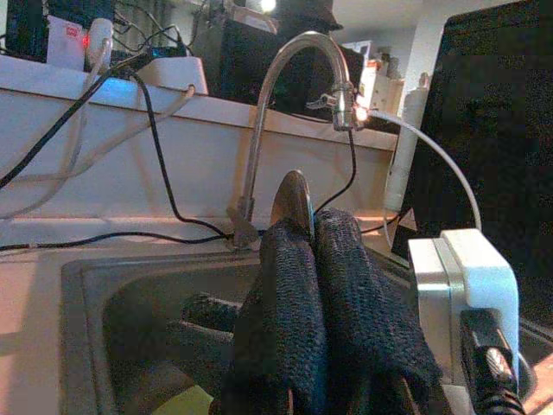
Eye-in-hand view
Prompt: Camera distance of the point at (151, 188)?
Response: It's 509 millimetres away.

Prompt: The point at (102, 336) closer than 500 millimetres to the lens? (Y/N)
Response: Y

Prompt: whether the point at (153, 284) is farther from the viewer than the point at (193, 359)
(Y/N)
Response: Y

